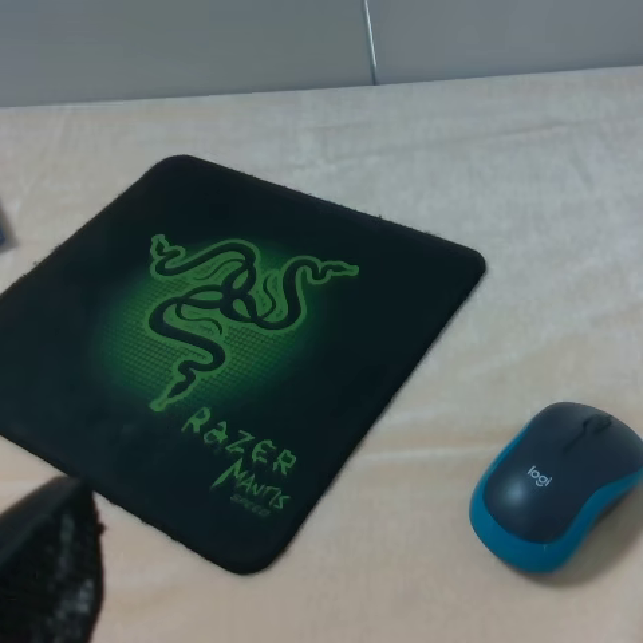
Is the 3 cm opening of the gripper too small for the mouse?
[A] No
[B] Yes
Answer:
B
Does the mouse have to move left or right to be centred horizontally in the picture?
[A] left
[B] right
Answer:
A
